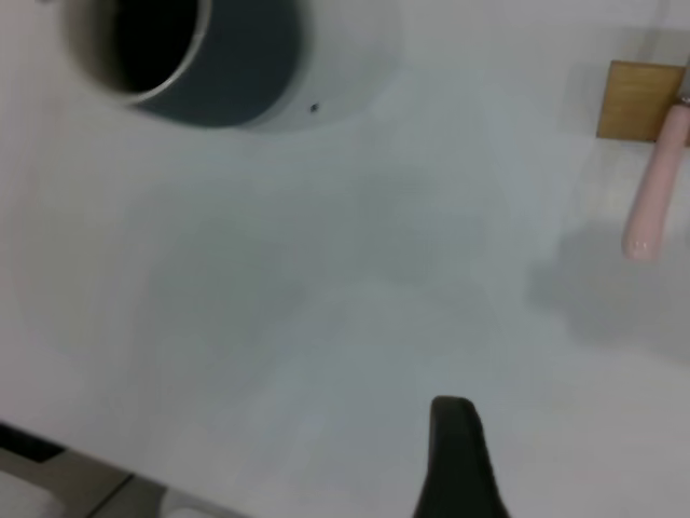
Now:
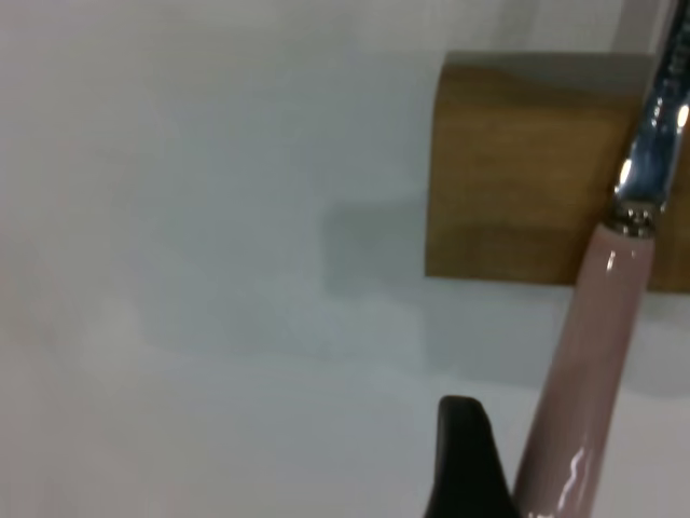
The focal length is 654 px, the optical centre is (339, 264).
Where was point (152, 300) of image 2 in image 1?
[422, 187]
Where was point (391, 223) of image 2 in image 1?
[558, 153]
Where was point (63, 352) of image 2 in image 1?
[363, 215]
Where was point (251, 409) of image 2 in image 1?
[457, 259]
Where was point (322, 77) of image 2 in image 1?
[538, 79]
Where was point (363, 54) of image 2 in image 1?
[559, 71]
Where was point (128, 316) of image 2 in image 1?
[406, 196]
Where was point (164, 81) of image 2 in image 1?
[463, 76]
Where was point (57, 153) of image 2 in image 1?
[401, 107]
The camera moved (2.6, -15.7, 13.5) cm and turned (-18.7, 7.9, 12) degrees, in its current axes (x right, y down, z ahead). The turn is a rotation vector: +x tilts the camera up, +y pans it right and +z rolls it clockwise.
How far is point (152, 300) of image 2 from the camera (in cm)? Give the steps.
Same point in image 1: (422, 187)
Lens distortion: small
Without the rotation = (422, 187) rotated by (18.7, -7.9, -12) degrees = (292, -52)
Shift in y = -52 - 300 = -352 px
Pixels from centre = -52 - 264 = -316 px
Depth = (focal length * move down - pixels from centre * move ahead) / shift = (654 * (-15.7) - (-316) * 13.5) / (-352) = (-10267.8 - (-4266)) / (-352) = -6001.8 / (-352) = 17.1 cm
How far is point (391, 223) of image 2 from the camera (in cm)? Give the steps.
Same point in image 1: (558, 153)
Lens distortion: small
Without the rotation = (558, 153) rotated by (18.7, -7.9, -12) degrees = (429, -119)
Shift in y = -119 - 223 = -342 px
Pixels from centre = -119 - 264 = -383 px
Depth = (focal length * move down - pixels from centre * move ahead) / shift = (654 * (-15.7) - (-383) * 13.5) / (-342) = (-10267.8 - (-5170.5)) / (-342) = -5097.3 / (-342) = 14.9 cm
